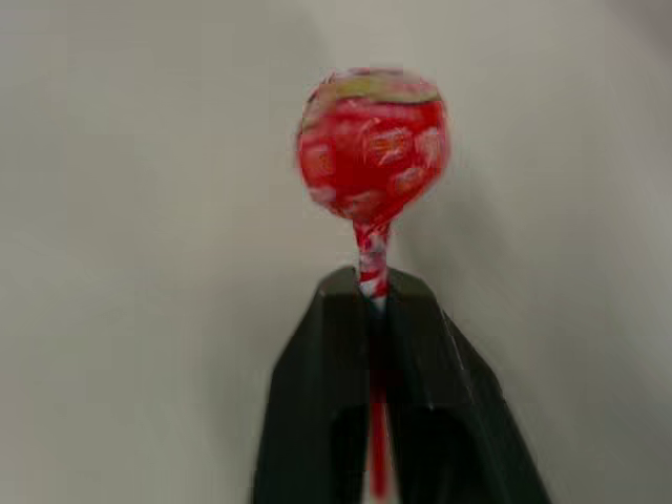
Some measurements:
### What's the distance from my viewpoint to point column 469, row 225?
109 mm

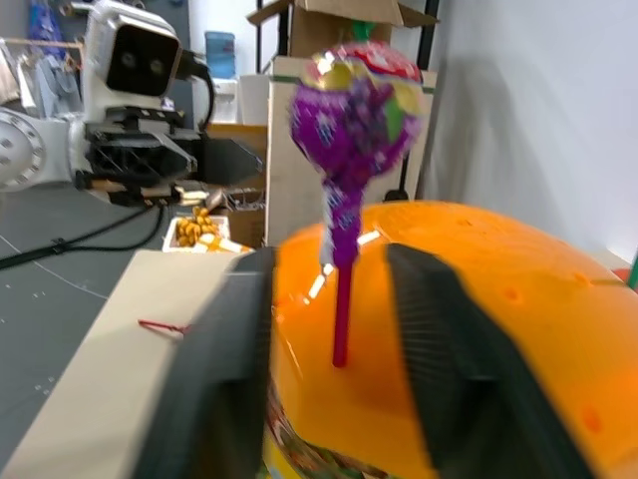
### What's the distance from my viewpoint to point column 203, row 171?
251 mm

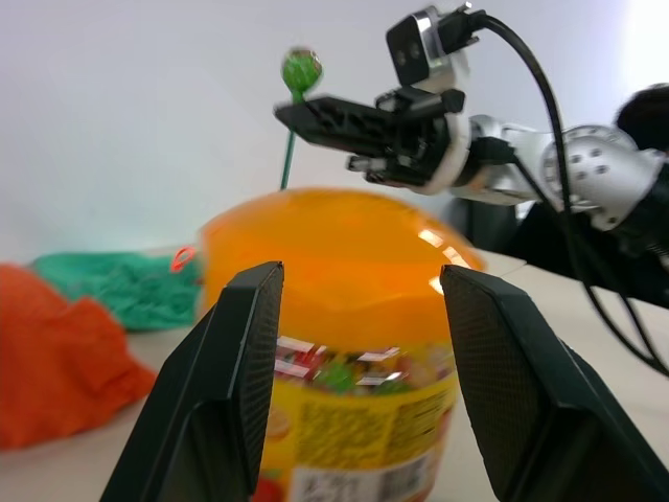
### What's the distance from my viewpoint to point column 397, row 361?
167 mm

